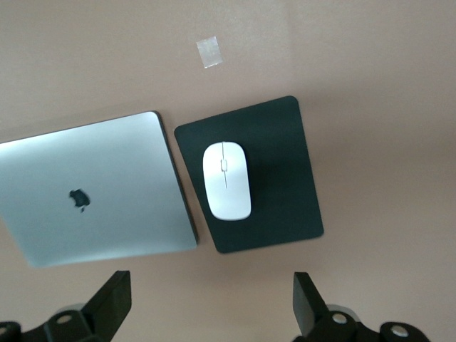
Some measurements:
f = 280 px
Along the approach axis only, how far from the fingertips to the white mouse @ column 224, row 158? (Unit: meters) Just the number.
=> 0.198
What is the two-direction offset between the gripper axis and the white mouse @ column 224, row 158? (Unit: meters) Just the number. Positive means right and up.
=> [0.002, 0.065]
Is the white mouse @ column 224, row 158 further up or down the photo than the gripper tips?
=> up
